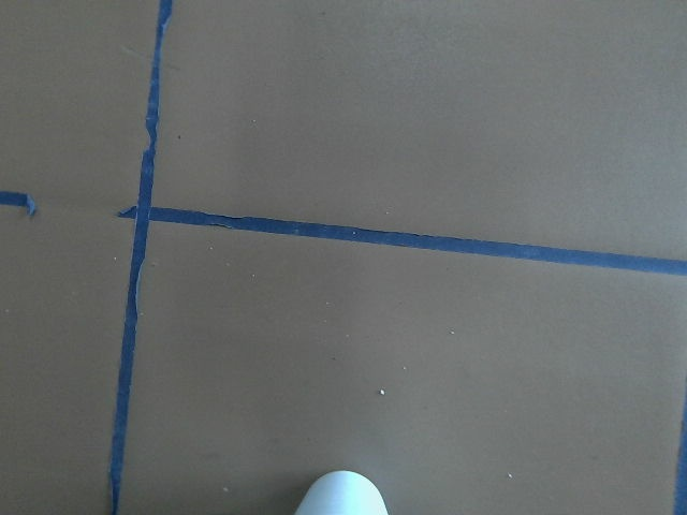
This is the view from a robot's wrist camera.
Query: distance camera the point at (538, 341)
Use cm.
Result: 34.9 cm
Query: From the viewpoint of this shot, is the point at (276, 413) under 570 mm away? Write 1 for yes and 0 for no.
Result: 1
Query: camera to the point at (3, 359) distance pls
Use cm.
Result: 37.0 cm
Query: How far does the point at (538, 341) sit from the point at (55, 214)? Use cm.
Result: 36.2 cm
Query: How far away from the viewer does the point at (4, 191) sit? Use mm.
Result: 369 mm
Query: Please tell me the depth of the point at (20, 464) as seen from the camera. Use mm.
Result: 369 mm
